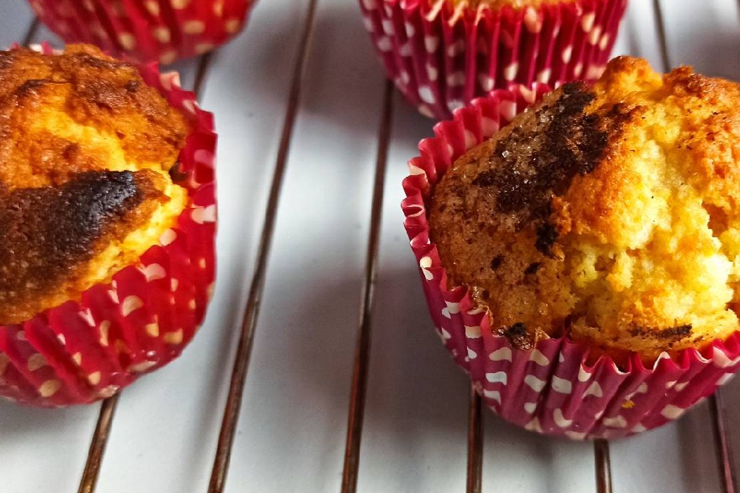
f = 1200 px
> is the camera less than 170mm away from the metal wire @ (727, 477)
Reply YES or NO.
NO
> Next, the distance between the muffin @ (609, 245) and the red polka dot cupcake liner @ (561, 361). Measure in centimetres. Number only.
2.0
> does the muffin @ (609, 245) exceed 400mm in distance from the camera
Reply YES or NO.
NO
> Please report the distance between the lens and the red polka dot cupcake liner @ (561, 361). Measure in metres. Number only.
0.194
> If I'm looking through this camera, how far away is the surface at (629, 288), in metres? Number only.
0.191
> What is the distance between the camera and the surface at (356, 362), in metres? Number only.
0.229
